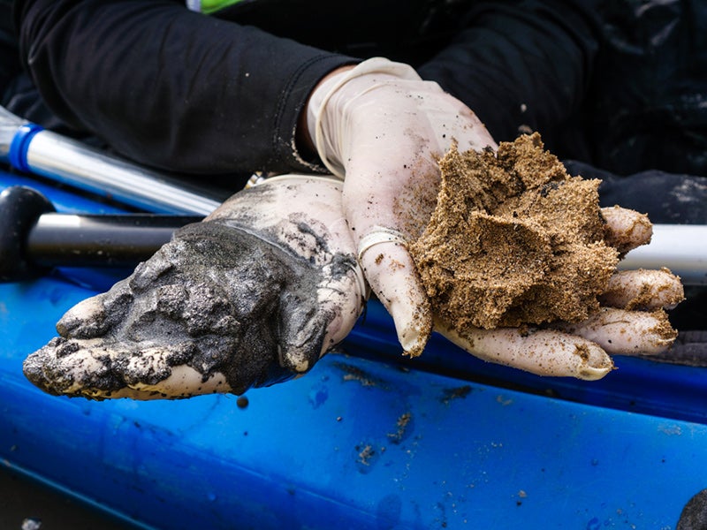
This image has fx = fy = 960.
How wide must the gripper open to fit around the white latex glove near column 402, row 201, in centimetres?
9.1cm

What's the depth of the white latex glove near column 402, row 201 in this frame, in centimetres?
44.6cm

